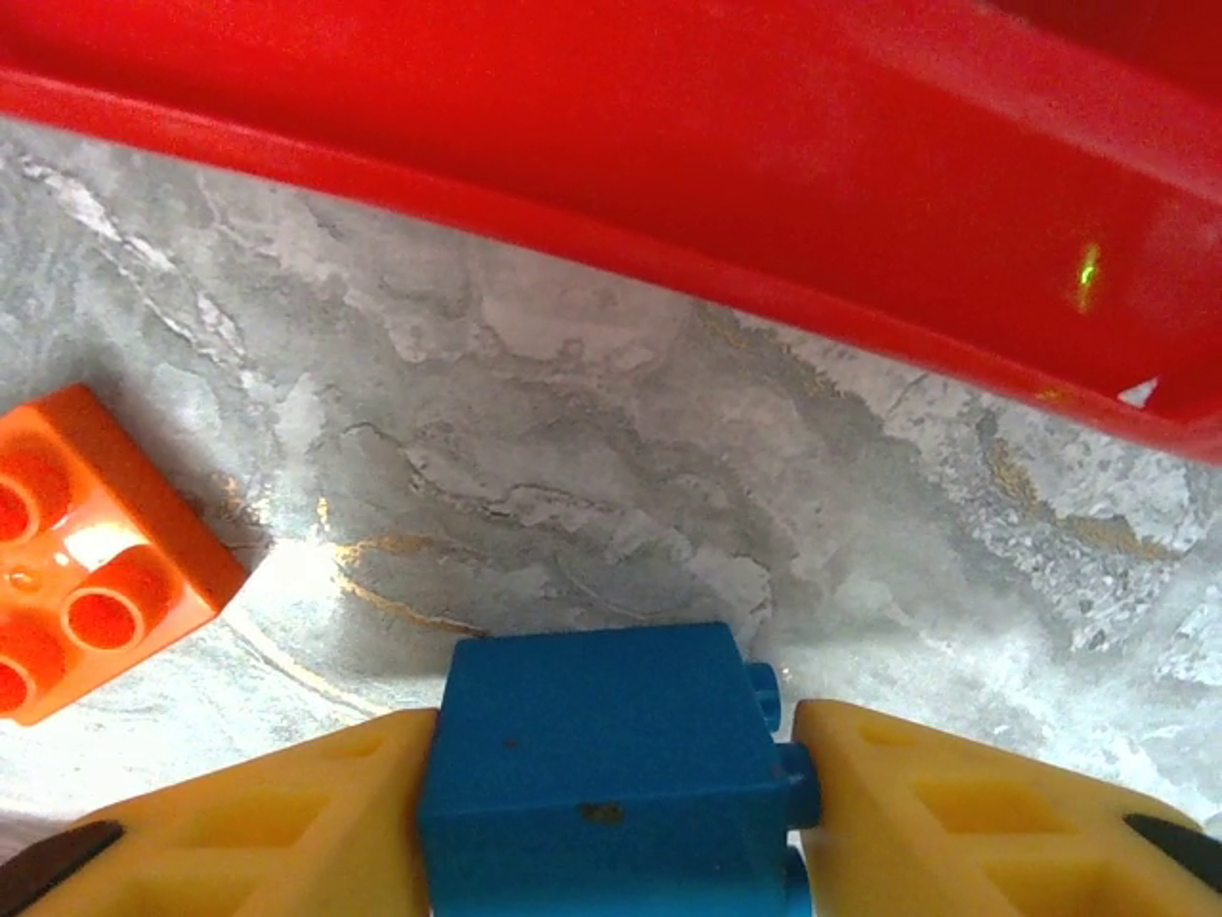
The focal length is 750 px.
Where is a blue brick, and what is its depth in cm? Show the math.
Pixel: (608, 778)
Endpoints: (428, 770), (810, 770)
Size in pixels = 810 - 428 = 382 px
True size ≈ 4.1 cm
Depth = focal length · true size / size in pixels = 750 · 4.1 / 382 = 8.0 cm
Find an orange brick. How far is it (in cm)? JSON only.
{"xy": [111, 572], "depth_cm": 8.4}
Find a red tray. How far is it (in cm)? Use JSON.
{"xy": [969, 190], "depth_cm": 8.6}
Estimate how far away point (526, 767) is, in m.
0.080
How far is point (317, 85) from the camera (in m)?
0.079
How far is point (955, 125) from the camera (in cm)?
8.2
